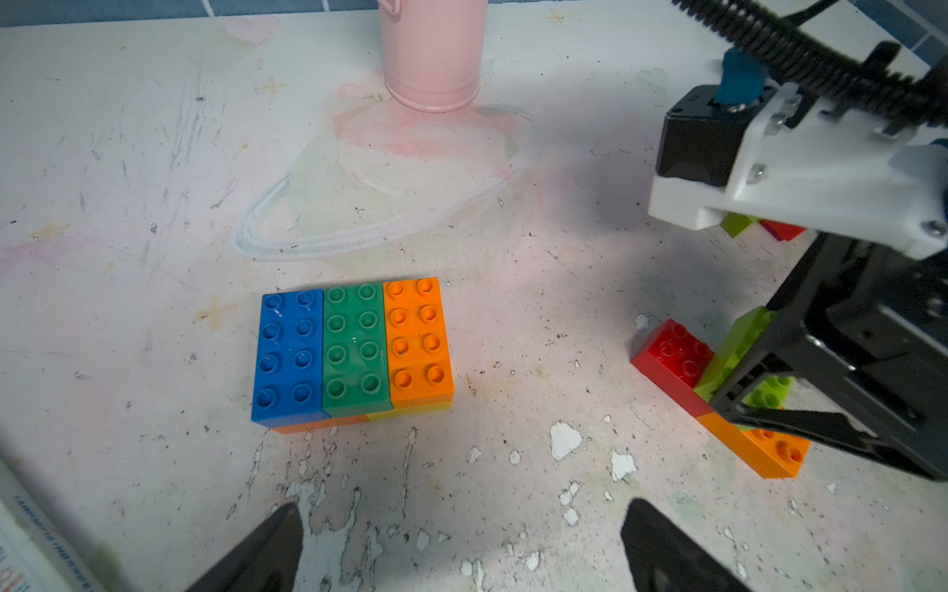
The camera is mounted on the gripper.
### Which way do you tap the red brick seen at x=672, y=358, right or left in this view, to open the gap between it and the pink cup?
right

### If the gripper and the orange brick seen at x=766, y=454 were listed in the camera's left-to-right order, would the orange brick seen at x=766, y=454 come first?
no

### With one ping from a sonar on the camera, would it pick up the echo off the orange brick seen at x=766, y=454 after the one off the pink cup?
no

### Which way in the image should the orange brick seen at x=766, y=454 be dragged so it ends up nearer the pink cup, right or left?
left

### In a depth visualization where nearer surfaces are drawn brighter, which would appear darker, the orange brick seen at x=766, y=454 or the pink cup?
the pink cup

